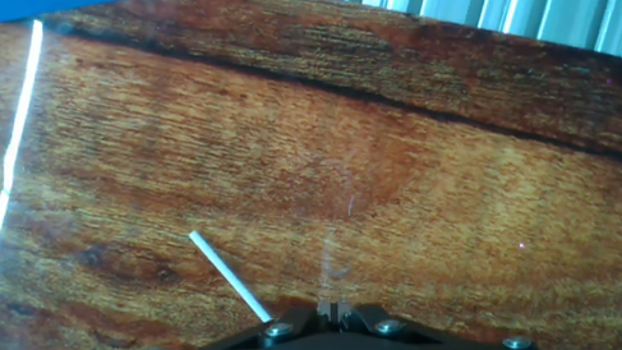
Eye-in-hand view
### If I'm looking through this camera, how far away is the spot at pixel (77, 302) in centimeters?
44.3 centimeters

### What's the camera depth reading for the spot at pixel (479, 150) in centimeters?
38.7 centimeters

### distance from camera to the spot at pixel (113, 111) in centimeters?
41.8 centimeters

